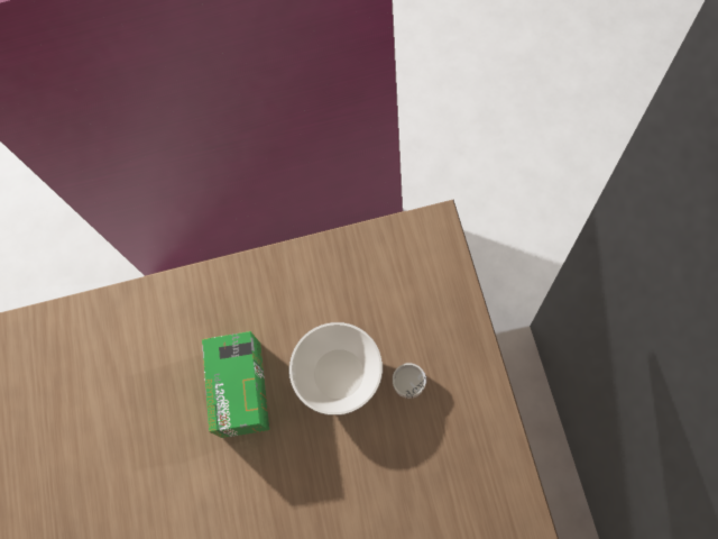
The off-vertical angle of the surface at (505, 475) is 90°.
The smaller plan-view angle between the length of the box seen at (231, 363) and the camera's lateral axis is 82°.
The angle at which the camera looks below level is 70°.
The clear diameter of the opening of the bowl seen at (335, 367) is 3.7 inches.
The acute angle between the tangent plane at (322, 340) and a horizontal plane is 58°.
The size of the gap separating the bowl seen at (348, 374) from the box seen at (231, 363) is 1.4 inches.
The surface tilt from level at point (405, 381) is 0°.
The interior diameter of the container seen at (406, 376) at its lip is 1.3 inches.
